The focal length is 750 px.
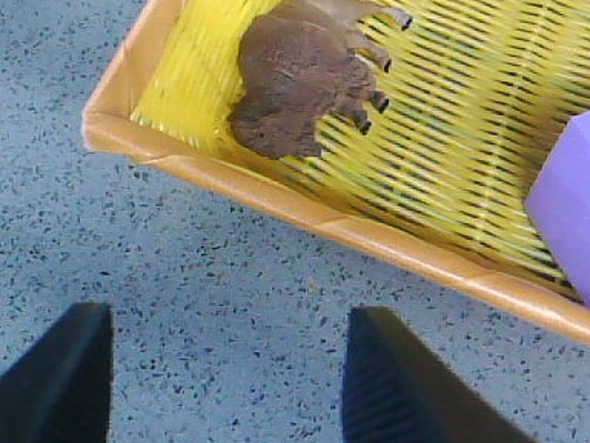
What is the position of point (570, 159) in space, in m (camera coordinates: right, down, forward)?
(0.095, -0.022, 0.272)

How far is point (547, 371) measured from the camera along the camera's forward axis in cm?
29.3

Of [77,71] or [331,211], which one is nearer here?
[331,211]

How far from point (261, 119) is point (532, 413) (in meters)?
0.144

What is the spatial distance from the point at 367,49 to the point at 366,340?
0.744 ft

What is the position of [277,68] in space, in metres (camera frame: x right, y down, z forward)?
(-0.007, -0.057, 0.281)

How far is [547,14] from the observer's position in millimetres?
350

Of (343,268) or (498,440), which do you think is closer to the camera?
(498,440)

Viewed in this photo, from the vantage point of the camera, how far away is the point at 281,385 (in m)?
0.277

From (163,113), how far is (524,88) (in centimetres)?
16.6

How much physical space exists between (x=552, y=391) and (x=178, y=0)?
0.193 metres

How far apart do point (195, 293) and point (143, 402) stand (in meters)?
0.044

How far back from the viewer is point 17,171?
0.982 feet

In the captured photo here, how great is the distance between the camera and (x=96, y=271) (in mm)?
287

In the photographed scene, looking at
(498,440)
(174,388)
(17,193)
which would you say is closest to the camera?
(498,440)

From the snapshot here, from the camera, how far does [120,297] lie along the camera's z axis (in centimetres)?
28.3

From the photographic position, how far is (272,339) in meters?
0.284

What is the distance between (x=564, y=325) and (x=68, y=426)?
0.561 ft

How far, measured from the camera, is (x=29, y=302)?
28.0 cm

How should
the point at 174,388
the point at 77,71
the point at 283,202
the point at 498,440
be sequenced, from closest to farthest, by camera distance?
1. the point at 498,440
2. the point at 283,202
3. the point at 174,388
4. the point at 77,71

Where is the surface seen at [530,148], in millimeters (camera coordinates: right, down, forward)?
(97, -30, 322)

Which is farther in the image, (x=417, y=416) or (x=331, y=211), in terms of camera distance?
(x=331, y=211)

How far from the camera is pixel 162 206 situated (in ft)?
0.985
